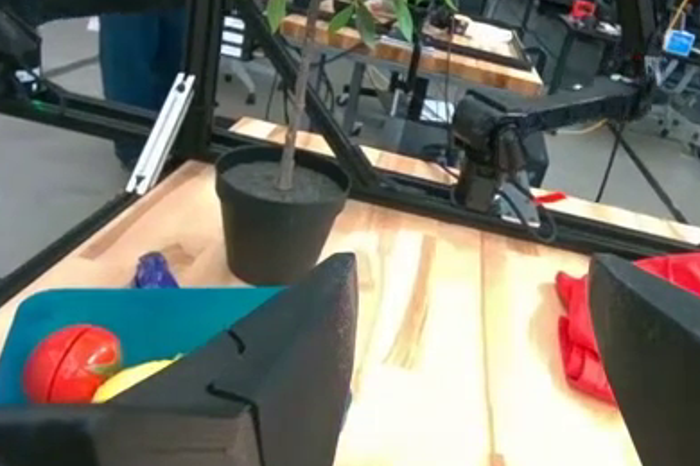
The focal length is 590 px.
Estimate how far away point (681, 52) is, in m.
4.03
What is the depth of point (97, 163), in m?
2.38
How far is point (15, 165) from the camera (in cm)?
224.6
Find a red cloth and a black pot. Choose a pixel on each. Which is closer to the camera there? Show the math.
Red cloth: at (697, 271), depth ≈ 64.3 cm
Black pot: at (279, 228), depth ≈ 48.7 cm
Comparison: 48.7 < 64.3
Answer: black pot
